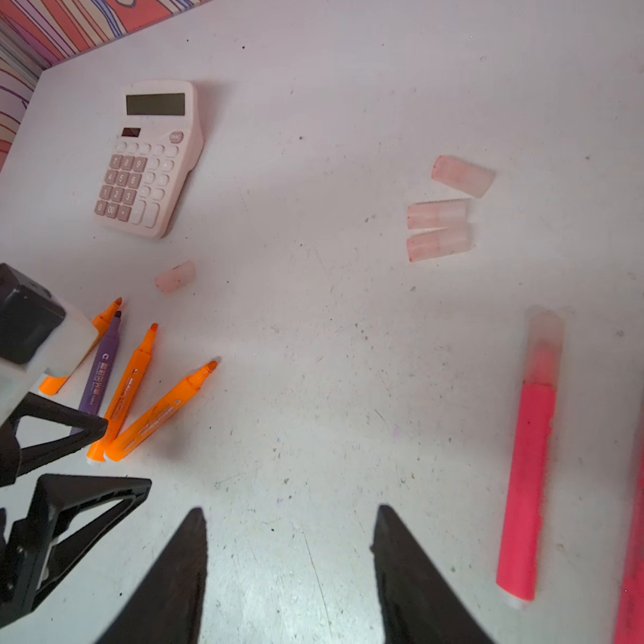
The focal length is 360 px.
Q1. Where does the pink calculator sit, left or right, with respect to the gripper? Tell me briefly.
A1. Pretty sure it's left.

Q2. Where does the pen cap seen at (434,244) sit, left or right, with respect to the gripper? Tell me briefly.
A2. Pretty sure it's right.

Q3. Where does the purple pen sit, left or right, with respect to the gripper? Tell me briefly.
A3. Pretty sure it's left.

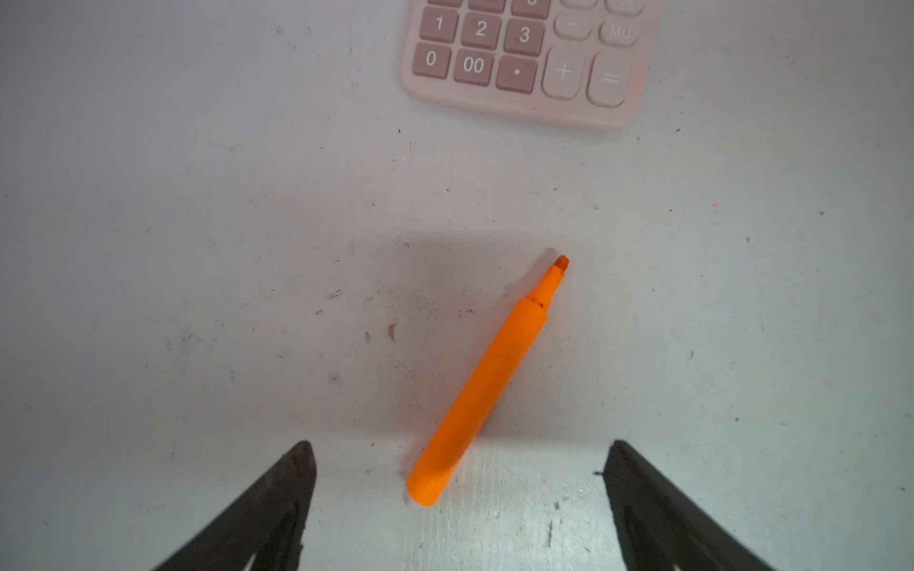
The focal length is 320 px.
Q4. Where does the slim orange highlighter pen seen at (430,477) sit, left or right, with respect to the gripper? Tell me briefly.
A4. Pretty sure it's left.

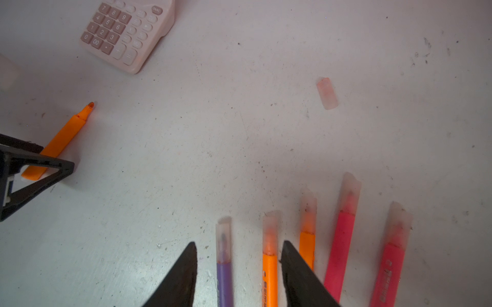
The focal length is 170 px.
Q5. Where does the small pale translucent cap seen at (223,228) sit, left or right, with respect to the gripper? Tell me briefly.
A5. Pretty sure it's left.

